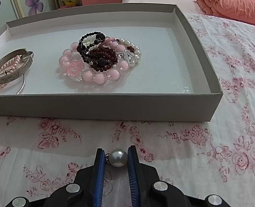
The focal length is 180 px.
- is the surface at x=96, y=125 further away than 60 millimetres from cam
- Yes
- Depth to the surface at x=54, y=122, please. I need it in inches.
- 5.9 inches
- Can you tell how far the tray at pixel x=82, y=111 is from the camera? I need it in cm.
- 13.9 centimetres
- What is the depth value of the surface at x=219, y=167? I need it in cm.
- 11.8 centimetres
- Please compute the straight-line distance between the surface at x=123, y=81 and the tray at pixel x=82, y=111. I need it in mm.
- 60 millimetres
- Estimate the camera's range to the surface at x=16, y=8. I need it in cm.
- 119.2 centimetres
